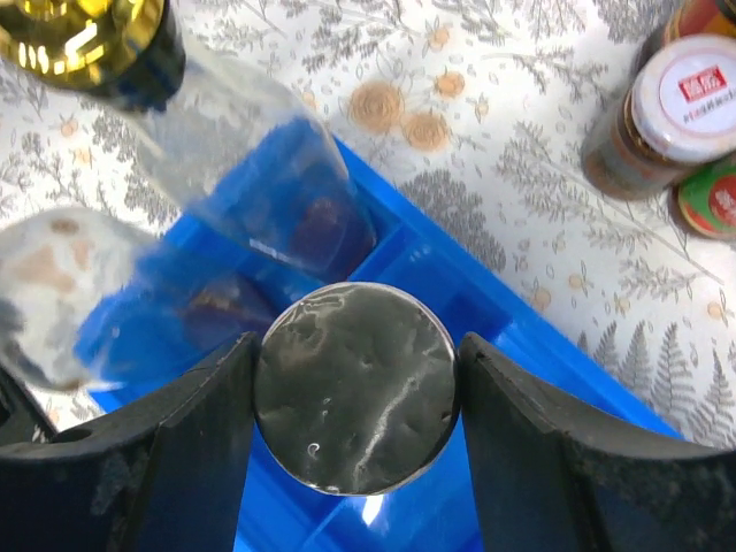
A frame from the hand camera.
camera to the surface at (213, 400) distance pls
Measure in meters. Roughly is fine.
The depth is 0.10 meters.
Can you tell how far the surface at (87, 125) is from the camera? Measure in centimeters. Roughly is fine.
Around 39 centimeters.
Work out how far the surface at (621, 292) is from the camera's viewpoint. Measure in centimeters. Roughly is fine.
About 33 centimeters.
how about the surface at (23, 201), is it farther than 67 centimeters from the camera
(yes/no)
No.
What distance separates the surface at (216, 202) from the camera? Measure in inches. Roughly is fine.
I'd estimate 6 inches.
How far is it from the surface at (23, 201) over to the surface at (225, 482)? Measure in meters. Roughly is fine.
They're about 0.38 meters apart.
